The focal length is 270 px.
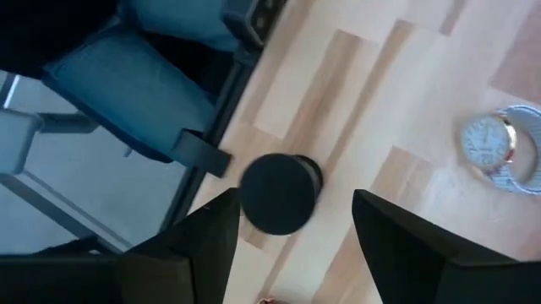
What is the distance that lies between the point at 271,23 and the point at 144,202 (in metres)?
1.163

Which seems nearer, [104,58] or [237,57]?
[237,57]

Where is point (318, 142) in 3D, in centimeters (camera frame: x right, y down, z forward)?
(4.1, -1.1, 24.4)

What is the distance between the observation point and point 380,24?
234 mm

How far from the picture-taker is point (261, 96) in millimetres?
256

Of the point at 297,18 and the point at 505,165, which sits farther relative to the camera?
the point at 297,18

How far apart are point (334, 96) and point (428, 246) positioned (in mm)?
194

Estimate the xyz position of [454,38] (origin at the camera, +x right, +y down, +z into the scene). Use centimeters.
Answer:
(14.9, -9.4, 22.2)

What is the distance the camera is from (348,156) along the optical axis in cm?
23.9

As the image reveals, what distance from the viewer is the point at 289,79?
251 millimetres

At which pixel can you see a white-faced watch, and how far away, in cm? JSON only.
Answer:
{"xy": [492, 141], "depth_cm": 19.0}

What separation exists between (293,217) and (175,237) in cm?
8.9

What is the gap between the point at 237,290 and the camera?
25.9cm

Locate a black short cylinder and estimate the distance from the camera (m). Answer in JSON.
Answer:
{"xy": [279, 193], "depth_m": 0.149}

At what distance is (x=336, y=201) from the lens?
24.0 cm

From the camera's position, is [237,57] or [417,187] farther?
[237,57]

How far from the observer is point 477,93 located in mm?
218

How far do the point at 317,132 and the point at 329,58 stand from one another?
0.066 metres

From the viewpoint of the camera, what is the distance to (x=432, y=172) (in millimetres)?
224
